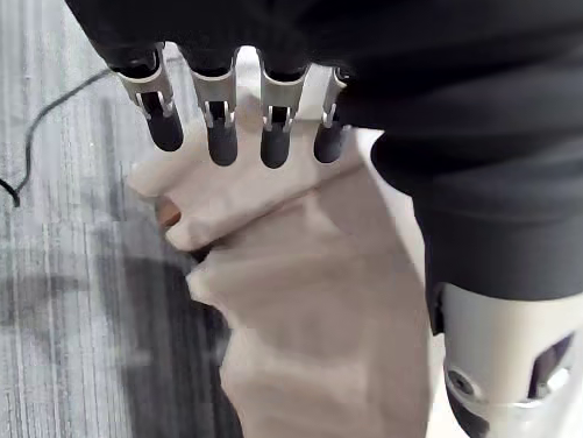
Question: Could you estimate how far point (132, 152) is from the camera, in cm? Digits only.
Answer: 59.8

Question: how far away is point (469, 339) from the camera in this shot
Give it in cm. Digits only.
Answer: 7.7

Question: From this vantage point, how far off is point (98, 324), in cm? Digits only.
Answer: 54.8

